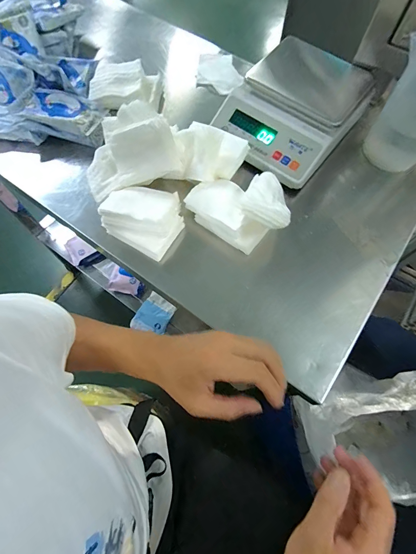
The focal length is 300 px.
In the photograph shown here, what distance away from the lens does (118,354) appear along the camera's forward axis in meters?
0.351

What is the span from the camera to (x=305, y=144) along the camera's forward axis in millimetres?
481

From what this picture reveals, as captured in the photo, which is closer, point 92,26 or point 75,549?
point 75,549

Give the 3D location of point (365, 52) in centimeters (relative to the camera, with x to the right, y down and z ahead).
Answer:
(25.9, -36.8, 49.8)

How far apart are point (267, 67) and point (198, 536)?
0.806 metres

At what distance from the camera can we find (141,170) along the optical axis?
438 millimetres

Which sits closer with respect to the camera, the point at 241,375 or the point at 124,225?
the point at 241,375

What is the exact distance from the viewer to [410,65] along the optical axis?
0.420m

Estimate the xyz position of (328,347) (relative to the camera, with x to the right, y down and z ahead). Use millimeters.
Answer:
(169, 100, 426)

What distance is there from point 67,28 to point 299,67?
1.496ft

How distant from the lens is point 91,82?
54.9 centimetres

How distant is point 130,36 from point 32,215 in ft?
2.374

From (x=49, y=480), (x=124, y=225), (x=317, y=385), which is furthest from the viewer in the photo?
(x=124, y=225)

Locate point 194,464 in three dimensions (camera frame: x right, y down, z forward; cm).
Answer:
(-2.6, 36.4, 59.0)

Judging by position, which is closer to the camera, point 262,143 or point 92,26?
point 262,143

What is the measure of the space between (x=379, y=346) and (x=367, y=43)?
0.787m

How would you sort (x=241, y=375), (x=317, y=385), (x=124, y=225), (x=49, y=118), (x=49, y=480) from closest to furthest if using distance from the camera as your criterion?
(x=49, y=480), (x=241, y=375), (x=317, y=385), (x=124, y=225), (x=49, y=118)

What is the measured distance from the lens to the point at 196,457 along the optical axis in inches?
23.48

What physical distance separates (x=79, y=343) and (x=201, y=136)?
0.328 meters

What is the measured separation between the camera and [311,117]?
48.2 centimetres

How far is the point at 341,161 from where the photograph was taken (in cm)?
63.7

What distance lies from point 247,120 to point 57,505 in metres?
0.539

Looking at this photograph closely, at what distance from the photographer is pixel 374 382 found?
2.869 ft
